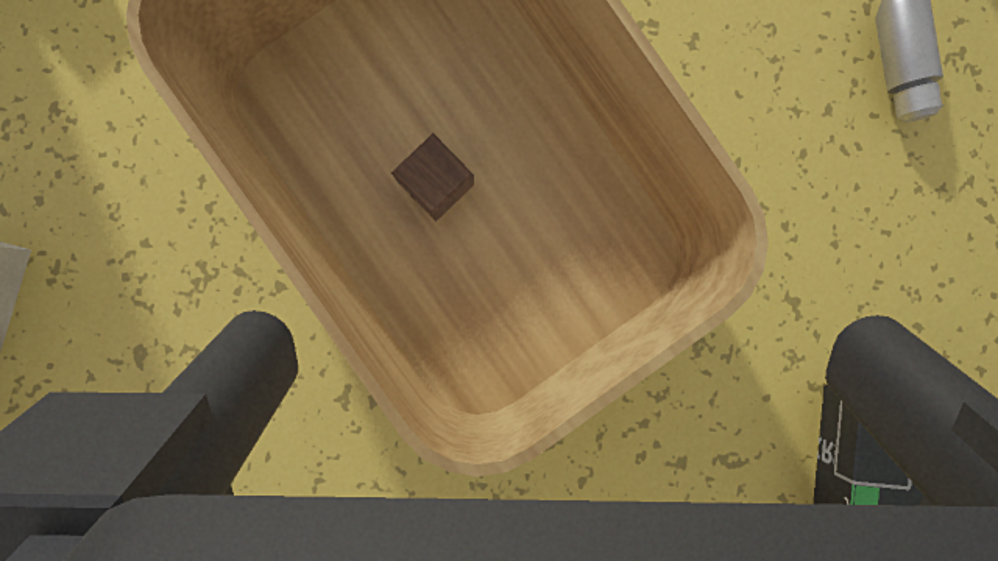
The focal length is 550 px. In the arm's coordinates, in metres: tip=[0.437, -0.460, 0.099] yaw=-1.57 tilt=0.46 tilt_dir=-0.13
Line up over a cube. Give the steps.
Cube: pixel (434, 176)
Where the gripper would land: (518, 322)
Offset right in the picture ≈ -0.034 m
Offset up in the picture ≈ 0.055 m
Picture right, in the arm's axes = (cos(yaw), sin(yaw)) = (cos(-1.57), sin(-1.57)) = (0.001, -1.000)
Picture up, in the arm's axes = (-sin(yaw), cos(yaw)) = (1.000, 0.001)
Move = offset right × picture right + offset up × picture up = -0.034 × (0.001, -1.000) + 0.055 × (1.000, 0.001) = (0.055, 0.034) m
Target = tip + move = (0.437, -0.460) + (0.055, 0.034) = (0.492, -0.426) m
Distance to move = √(0.055² + 0.034²) = 0.065 m
Lined up before moving (within 0.02 m)? 0.065 ≥ 0.02, so no
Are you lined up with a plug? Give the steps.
Plug: pixel (909, 56)
Where the gripper would land: (518, 322)
Offset right in the picture ≈ 0.155 m
Offset up in the picture ≈ 0.107 m
Picture right, in the arm's axes = (cos(yaw), sin(yaw)) = (cos(-1.57), sin(-1.57)) = (0.001, -1.000)
Picture up, in the arm's axes = (-sin(yaw), cos(yaw)) = (1.000, 0.001)
Move = offset right × picture right + offset up × picture up = 0.155 × (0.001, -1.000) + 0.107 × (1.000, 0.001) = (0.107, -0.155) m
Target = tip + move = (0.437, -0.460) + (0.107, -0.155) = (0.544, -0.615) m
Distance to move = √(0.107² + (-0.155)²) = 0.188 m
Lined up (within 0.02 m)? 0.188 ≥ 0.02, so no
